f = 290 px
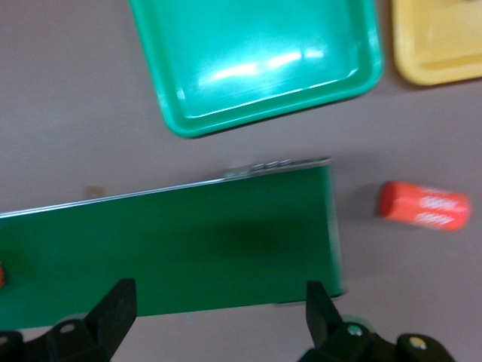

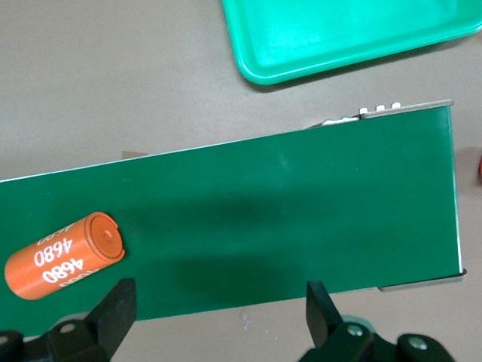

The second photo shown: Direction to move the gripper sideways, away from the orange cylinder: right.
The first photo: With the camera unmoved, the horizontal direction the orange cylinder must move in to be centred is left.
